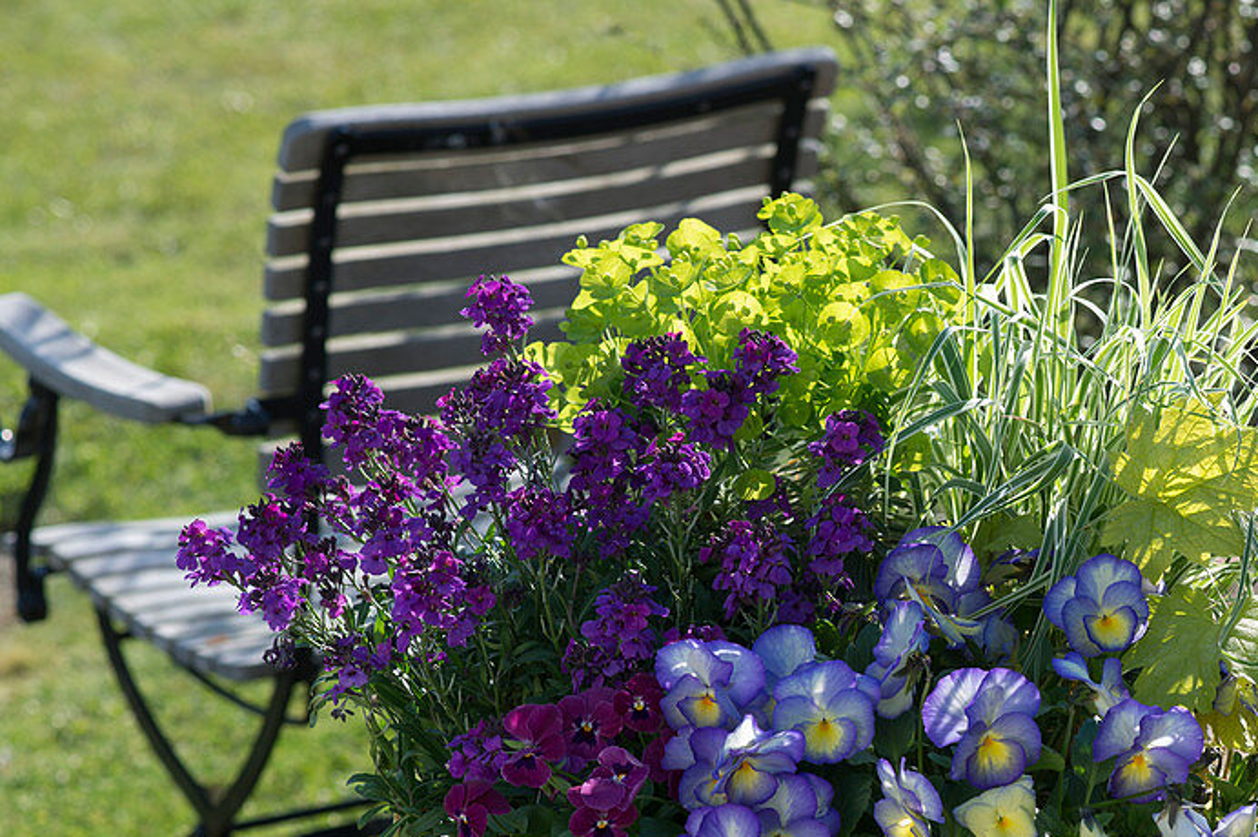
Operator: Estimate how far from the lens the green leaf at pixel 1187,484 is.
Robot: Approximately 4.8 ft
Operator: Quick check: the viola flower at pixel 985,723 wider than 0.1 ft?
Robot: Yes
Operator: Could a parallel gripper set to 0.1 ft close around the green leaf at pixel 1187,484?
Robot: No
